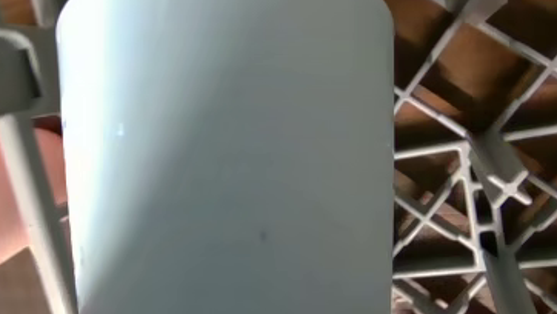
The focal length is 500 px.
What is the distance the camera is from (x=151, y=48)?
75mm

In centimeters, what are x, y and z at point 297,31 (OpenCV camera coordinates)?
(0.3, -1.9, 7.8)

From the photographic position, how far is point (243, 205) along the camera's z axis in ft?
0.238

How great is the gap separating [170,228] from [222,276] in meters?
0.010

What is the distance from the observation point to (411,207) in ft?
0.711

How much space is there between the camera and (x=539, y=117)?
0.212 metres

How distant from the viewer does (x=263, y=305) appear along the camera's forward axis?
0.235ft

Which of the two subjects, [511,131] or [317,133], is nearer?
[317,133]

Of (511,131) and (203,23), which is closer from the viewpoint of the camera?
(203,23)

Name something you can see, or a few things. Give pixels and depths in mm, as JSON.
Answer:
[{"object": "light-blue cup", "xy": [228, 202], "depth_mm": 72}]

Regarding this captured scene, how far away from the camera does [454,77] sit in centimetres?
22.4

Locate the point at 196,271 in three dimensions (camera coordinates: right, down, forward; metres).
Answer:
(-0.012, 0.017, 0.072)

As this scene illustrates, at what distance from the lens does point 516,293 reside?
7.10 inches

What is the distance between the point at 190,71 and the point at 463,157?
164 mm

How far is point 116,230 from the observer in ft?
0.245

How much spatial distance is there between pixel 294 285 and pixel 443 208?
0.545 feet

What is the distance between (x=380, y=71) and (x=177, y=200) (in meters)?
0.043

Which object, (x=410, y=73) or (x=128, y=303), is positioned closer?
(x=128, y=303)
